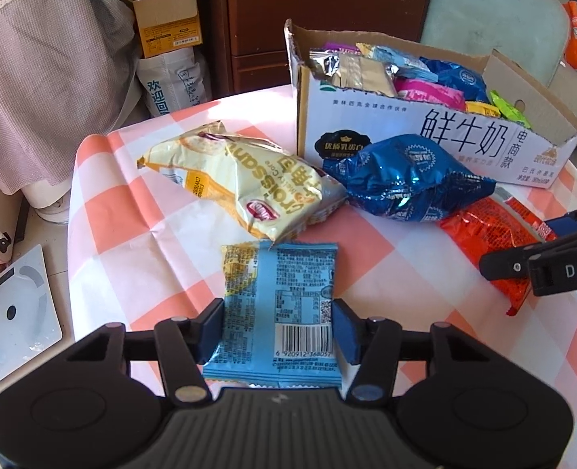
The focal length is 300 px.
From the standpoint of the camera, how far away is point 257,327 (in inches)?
5.56

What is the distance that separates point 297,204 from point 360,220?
0.173ft

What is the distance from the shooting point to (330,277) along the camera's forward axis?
155 millimetres

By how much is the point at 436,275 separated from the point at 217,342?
0.140 meters

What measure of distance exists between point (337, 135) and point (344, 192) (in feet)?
0.143

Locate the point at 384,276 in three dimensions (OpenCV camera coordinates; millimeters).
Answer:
(59, 25, 177)

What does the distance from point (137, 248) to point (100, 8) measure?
0.489 metres

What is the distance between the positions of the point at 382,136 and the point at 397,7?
49.7cm

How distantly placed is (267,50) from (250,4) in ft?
0.321

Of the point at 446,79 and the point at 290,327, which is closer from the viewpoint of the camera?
the point at 290,327

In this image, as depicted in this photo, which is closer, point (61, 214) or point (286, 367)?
point (286, 367)

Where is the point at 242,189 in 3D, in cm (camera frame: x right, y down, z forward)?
(-2.6, -2.6, 16.7)

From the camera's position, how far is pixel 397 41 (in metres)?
0.296

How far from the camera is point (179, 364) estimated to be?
7.0 centimetres

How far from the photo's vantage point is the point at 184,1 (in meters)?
0.418

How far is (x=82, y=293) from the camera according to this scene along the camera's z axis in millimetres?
162

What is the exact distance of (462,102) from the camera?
0.718 feet

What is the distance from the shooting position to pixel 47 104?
356mm

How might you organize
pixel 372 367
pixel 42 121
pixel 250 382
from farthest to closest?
pixel 42 121 > pixel 250 382 > pixel 372 367

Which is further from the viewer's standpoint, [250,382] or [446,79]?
[446,79]

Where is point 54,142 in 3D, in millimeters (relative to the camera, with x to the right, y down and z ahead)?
(-411, -162, 394)

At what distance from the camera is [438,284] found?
17.4 cm

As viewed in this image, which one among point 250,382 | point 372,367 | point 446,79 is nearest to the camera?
point 372,367
